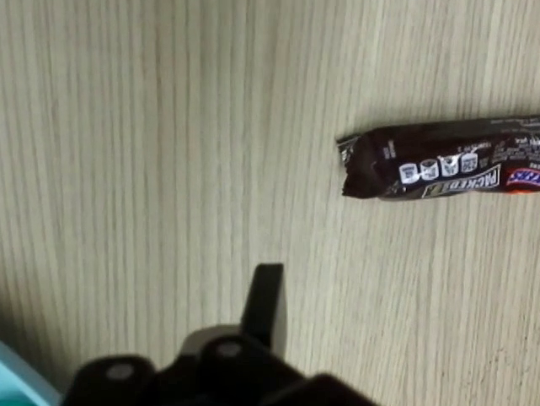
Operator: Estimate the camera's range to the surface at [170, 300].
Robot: The depth is 11.4 inches.
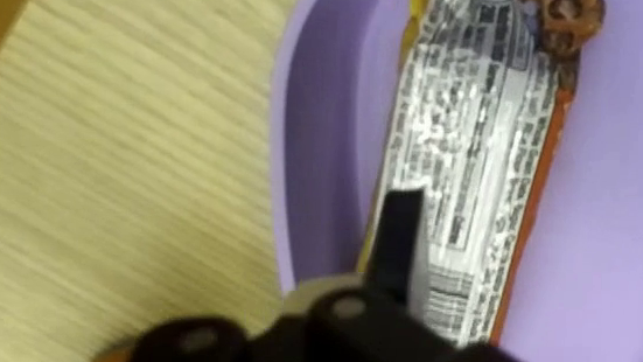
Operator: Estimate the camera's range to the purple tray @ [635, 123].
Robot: The depth is 8.4 inches.
